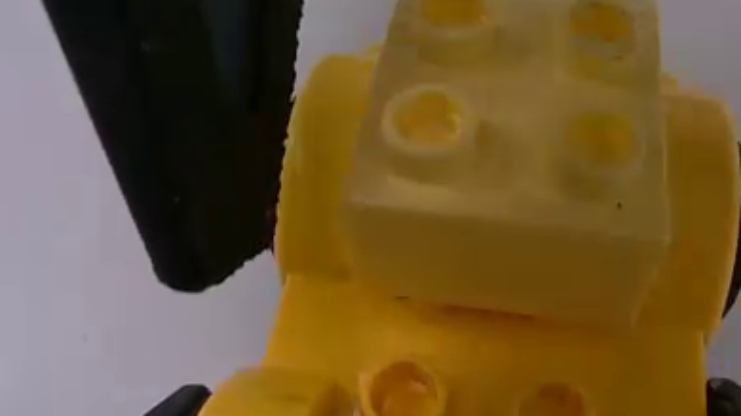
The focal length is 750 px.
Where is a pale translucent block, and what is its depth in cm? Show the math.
Location: (512, 154)
Opposite edges: (360, 133), (668, 166)
Size in the image = √((668 − 360)² + (166 − 133)²) = 310 px
True size ≈ 3.2 cm
Depth = focal length × true size / size in the image = 750 × 3.2 / 310 = 7.7 cm
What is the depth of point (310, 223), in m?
0.09
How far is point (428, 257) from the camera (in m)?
0.08
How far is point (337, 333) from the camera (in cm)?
8.8
